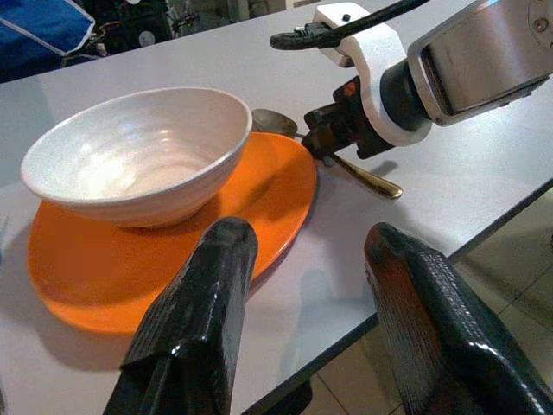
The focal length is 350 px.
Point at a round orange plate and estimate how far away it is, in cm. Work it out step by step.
Position in the image: (104, 268)
Opposite edges: (33, 286), (315, 193)
Size in the image = √((315 - 33)² + (286 - 193)²) = 297 px
Actual size ≈ 18.7 cm
Distance from the camera = focal length × actual size / size in the image = 350 × 18.7 / 297 = 22.0 cm
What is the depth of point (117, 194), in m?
0.25
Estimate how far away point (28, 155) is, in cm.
21.9
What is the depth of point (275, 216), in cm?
24.4
